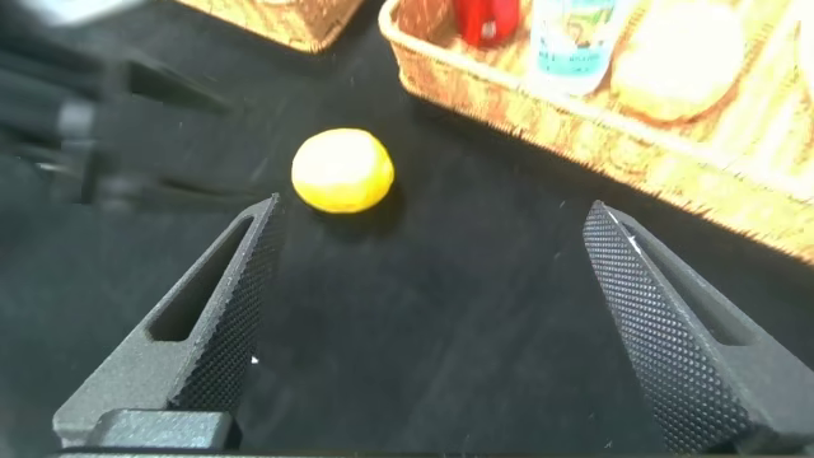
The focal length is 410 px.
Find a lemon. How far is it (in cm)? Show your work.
Location: (340, 171)
Opposite edges: (291, 171), (394, 171)
Span in pixels = 394 - 291 = 103 px
Actual span ≈ 8.0 cm
Depth = focal length × actual span / span in pixels = 410 × 8.0 / 103 = 31.8 cm
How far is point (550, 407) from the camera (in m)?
0.268
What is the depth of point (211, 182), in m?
0.400
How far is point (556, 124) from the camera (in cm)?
29.4
